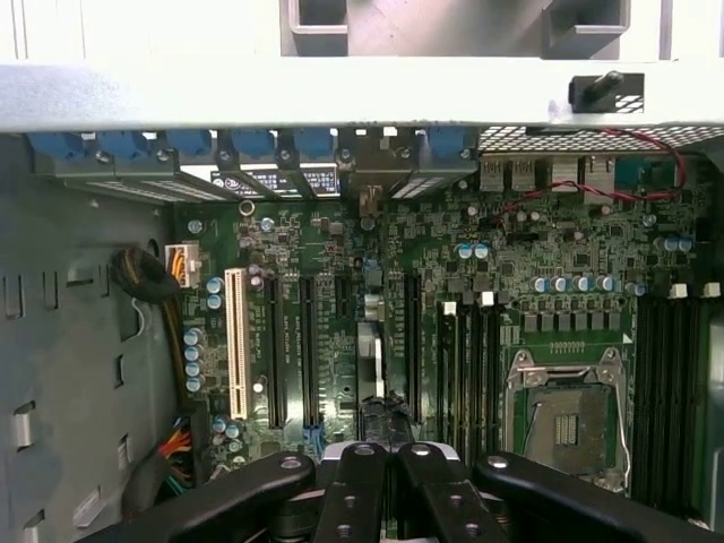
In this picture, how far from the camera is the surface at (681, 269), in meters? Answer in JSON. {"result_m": 0.269}
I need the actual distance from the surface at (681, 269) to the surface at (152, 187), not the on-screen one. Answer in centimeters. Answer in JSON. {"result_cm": 29.6}
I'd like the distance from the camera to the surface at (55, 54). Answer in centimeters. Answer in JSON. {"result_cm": 27.0}
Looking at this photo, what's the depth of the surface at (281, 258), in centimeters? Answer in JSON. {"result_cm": 26.1}
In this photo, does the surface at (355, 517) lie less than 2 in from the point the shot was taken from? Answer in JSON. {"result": false}
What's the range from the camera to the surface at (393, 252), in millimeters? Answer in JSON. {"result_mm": 264}
